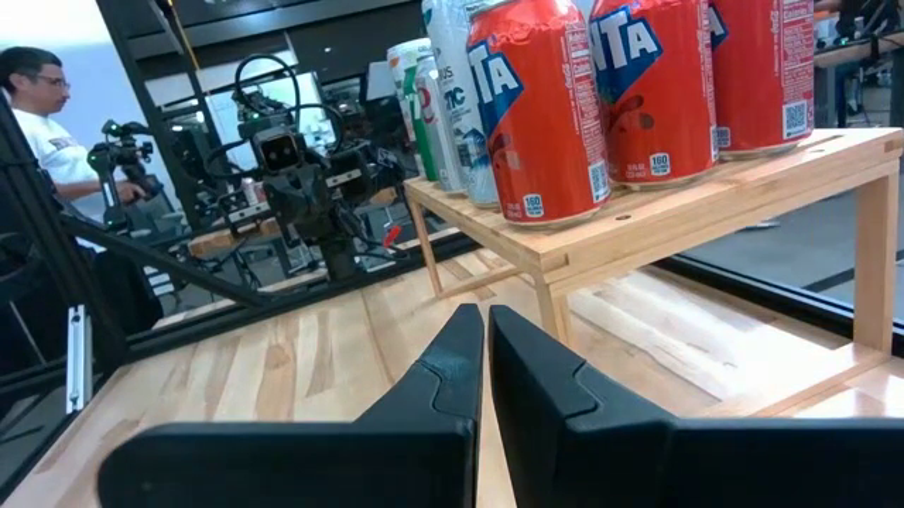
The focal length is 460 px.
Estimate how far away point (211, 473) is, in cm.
3.4
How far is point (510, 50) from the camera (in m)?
0.239
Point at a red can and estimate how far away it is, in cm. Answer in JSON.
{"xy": [528, 44], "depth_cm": 23.6}
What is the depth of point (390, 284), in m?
0.648
